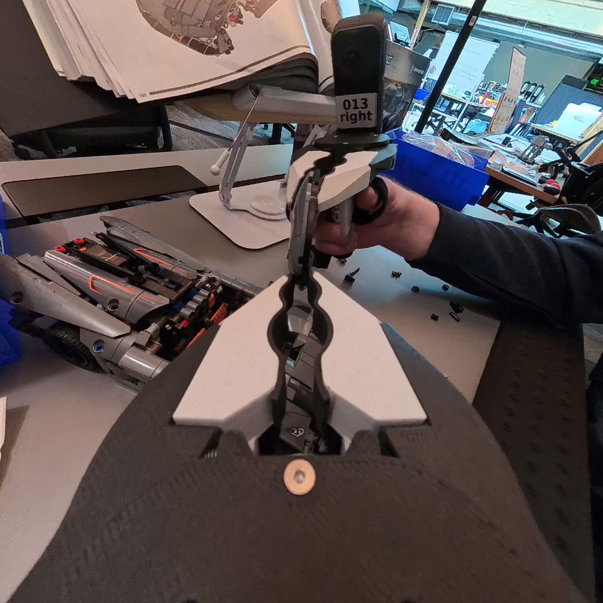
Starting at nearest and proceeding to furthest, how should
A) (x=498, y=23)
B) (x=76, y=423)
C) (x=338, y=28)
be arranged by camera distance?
1. (x=76, y=423)
2. (x=338, y=28)
3. (x=498, y=23)

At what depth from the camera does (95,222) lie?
0.333m

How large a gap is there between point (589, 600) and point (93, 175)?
697 mm

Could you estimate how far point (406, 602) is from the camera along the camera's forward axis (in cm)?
3.6

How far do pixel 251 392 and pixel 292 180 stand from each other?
165 mm

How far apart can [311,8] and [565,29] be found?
7.367m

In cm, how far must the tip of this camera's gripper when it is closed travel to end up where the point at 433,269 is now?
28.8

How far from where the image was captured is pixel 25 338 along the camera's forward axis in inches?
8.44

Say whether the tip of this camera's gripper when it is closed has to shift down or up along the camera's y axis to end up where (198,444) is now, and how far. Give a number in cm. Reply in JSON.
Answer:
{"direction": "down", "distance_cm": 4.8}

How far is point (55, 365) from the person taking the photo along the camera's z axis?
20.6cm

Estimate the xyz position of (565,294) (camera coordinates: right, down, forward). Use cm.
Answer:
(36.8, -0.9, 35.2)

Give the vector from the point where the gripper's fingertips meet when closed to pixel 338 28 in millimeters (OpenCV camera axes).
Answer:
(30, -205, 53)

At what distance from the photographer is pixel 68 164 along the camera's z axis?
41.1cm

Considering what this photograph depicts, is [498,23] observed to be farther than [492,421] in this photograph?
Yes

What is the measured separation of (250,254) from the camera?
0.361 metres

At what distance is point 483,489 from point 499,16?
7.662m

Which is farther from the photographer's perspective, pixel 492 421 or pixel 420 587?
pixel 492 421

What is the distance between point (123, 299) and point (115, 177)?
14.06 inches

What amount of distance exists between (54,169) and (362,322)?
0.546 m

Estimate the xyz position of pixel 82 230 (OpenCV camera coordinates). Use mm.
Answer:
(-273, -89, 316)

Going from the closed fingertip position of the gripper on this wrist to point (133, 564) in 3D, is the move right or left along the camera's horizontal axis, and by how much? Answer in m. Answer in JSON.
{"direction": "left", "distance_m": 0.026}

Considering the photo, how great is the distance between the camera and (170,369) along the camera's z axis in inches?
3.02

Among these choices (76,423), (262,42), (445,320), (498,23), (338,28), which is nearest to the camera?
(76,423)

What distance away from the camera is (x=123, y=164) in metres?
0.452

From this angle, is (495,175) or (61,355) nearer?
(61,355)

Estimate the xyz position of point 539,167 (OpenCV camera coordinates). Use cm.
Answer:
(157.5, -88.6, 167.3)

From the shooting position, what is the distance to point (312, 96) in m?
0.307
